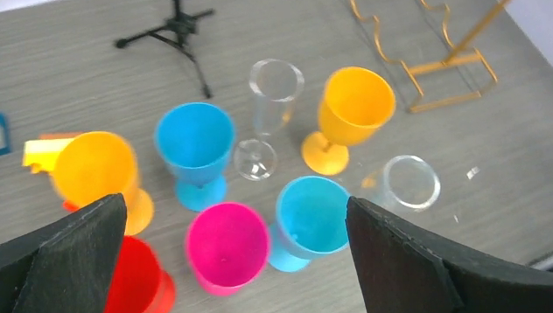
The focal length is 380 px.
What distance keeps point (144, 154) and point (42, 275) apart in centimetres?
49.9

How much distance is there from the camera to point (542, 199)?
640mm

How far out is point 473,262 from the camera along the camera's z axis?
8.5 cm

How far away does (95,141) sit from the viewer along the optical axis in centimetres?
39.9

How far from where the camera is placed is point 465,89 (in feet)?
2.329

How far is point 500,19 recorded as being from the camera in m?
0.801

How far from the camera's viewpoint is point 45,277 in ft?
0.277

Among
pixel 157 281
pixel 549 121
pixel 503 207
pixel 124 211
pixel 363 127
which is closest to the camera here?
pixel 124 211

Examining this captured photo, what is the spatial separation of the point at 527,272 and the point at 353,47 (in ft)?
2.209

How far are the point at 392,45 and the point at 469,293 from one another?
0.716 meters

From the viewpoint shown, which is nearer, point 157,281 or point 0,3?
point 157,281

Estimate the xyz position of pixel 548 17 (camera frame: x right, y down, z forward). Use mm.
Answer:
(522, -268, 778)

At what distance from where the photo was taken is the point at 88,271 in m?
0.109

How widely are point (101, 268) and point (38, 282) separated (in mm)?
40

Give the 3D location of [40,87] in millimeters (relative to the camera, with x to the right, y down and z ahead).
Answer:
(-381, -111, 576)

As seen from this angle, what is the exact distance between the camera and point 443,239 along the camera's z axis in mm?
103

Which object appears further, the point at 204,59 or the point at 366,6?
the point at 366,6

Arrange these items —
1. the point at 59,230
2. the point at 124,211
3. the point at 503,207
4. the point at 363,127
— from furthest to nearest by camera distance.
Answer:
the point at 503,207, the point at 363,127, the point at 124,211, the point at 59,230

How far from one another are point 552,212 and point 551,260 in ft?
0.256

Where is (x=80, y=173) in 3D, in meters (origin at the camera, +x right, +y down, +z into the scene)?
(-0.225, 0.019, 0.413)

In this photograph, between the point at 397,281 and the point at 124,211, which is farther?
the point at 124,211

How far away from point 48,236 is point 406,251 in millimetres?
93

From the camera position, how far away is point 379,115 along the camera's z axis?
486mm
